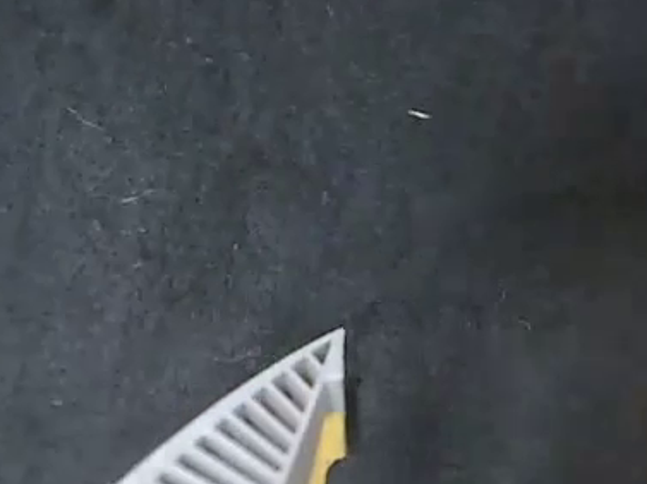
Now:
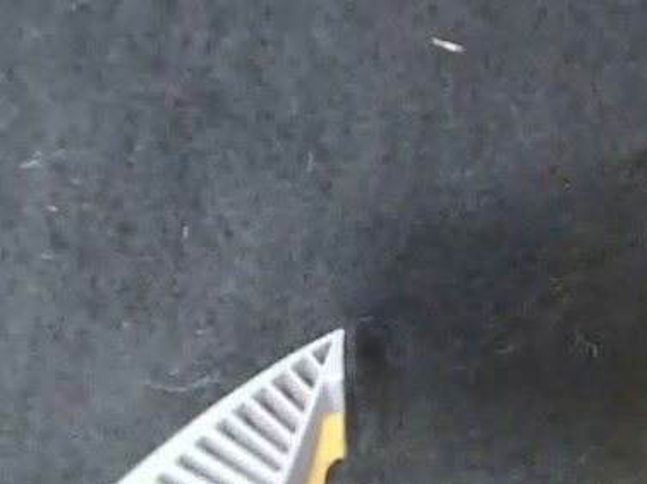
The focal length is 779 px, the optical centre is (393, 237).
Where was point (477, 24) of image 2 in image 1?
[440, 101]
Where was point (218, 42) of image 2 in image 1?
[258, 115]
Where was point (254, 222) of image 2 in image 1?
[284, 239]
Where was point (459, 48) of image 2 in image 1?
[427, 116]
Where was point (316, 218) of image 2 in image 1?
[328, 237]
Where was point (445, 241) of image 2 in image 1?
[420, 252]
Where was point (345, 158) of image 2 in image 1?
[349, 195]
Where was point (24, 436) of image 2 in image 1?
[117, 397]
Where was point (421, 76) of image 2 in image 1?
[401, 137]
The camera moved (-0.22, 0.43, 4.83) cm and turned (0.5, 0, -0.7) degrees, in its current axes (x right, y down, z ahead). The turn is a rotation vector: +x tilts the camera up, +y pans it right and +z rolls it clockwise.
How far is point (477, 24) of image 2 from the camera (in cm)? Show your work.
Same point in image 1: (440, 101)
Lens distortion: small
Corrected for the turn = (440, 101) rotated by (-0.5, 0, 0.7) degrees = (442, 109)
Shift in y = 109 - 24 = 85 px
Pixels from centre = 109 - 237 = -128 px
Depth = (focal length * move down - pixels from centre * move ahead) / shift = (779 * 0.43 - (-128) * 4.83) / 85 = (334.97 - (-618.24)) / 85 = 953.21 / 85 = 11.2 cm
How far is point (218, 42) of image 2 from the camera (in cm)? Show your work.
Same point in image 1: (258, 115)
Lens distortion: small
Corrected for the turn = (258, 115) rotated by (-0.5, 0, 0.7) degrees = (260, 120)
Shift in y = 120 - 42 = 78 px
Pixels from centre = 120 - 237 = -117 px
Depth = (focal length * move down - pixels from centre * move ahead) / shift = (779 * 0.43 - (-117) * 4.83) / 78 = (334.97 - (-565.11)) / 78 = 900.08 / 78 = 11.5 cm
